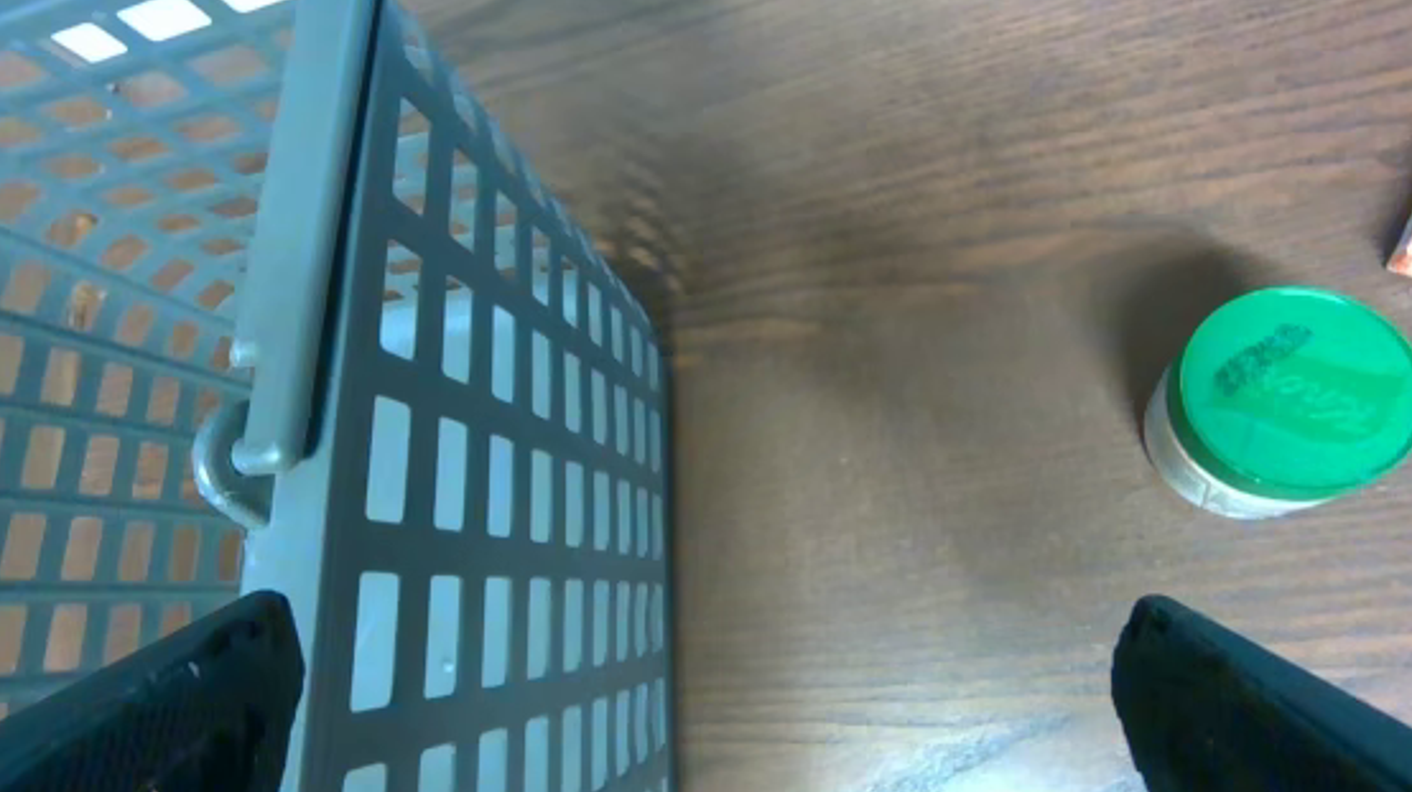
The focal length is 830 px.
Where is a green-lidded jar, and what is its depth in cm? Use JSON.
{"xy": [1290, 401], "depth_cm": 24.9}
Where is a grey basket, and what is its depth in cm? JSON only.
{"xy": [253, 283], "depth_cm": 13.4}
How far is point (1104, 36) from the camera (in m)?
0.391
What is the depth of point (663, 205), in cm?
44.6
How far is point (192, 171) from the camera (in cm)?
31.6
